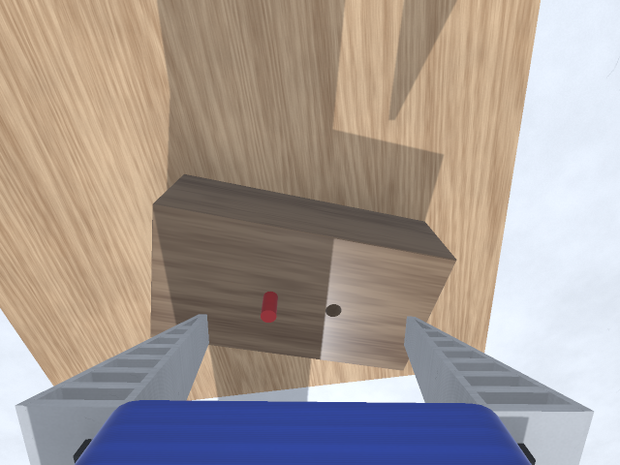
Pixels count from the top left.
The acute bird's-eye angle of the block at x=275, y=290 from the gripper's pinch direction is 12°.
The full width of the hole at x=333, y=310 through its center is 0.010 meters.
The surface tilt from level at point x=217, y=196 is 90°.
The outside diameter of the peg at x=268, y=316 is 0.009 meters.
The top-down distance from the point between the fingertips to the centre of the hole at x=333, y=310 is 0.029 meters.
